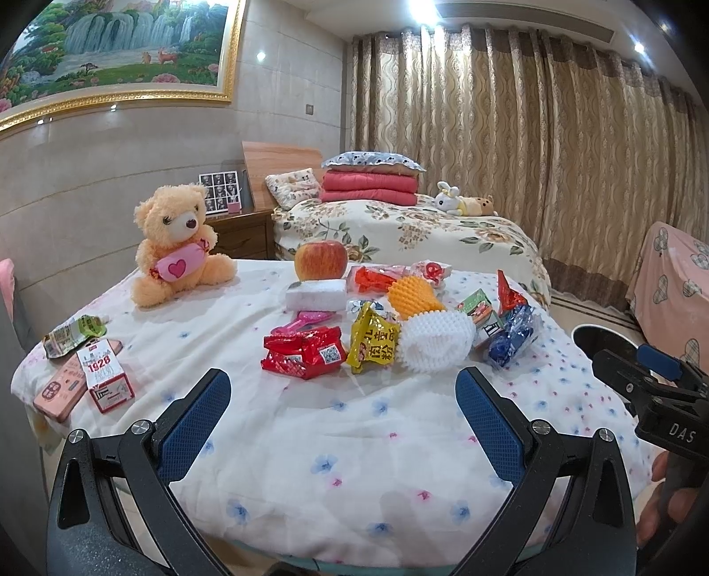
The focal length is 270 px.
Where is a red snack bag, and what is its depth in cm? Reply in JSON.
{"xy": [508, 297], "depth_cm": 34.1}
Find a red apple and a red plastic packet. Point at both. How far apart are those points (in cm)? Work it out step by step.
Red apple: pixel (318, 261), depth: about 42.9 cm
Red plastic packet: pixel (309, 355), depth: about 23.8 cm
Gap in the image plane: about 10.4 cm
Depth gap = 42.9 - 23.8 = 19.1 cm
Straight-line distance = sqrt(gap in the image plane^2 + depth gap^2) = sqrt(10.4^2 + 19.1^2) = 21.7 cm
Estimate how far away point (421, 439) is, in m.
0.189
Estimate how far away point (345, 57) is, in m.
1.989
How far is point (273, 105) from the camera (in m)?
1.627
